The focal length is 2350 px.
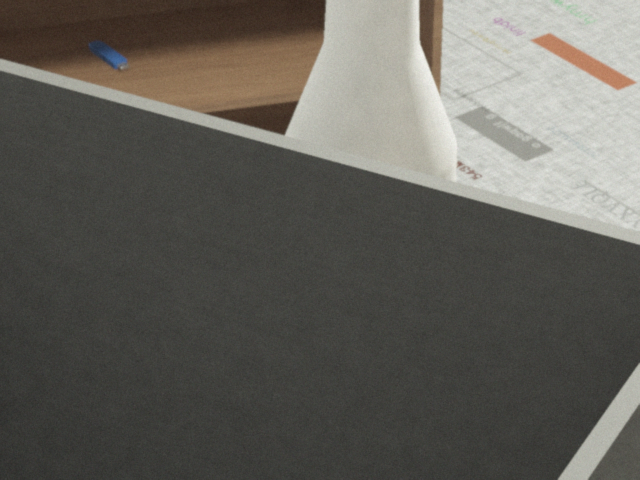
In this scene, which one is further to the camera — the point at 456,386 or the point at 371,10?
the point at 371,10

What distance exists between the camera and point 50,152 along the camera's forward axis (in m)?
0.69

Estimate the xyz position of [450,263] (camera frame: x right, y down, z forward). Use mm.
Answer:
(36, 6, 639)

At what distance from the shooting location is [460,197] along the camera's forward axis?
62.6 cm

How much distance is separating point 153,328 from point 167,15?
1245mm

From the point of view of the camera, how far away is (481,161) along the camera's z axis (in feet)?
7.65

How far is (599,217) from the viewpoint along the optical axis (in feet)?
7.36

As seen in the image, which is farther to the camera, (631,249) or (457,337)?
(457,337)

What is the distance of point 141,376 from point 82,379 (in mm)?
24

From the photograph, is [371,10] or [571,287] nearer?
[571,287]

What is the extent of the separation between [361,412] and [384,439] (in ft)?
0.03

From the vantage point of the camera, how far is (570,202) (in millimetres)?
2266

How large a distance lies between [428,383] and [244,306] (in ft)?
0.20

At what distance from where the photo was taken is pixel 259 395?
2.290ft

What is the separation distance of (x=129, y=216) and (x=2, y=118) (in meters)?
0.05

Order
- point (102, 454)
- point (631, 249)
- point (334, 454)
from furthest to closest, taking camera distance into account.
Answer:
point (102, 454), point (334, 454), point (631, 249)

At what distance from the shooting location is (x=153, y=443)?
73.0 centimetres

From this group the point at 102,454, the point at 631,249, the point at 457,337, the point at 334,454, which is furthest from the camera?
the point at 102,454

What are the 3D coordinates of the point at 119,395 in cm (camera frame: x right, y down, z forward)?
(-6.2, 4.8, 72.7)

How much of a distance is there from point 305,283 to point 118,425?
10.0cm

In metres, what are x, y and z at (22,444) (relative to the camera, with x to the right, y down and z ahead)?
(-0.096, 0.066, 0.760)

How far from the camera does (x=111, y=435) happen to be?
2.420 ft

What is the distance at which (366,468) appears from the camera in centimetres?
69.2
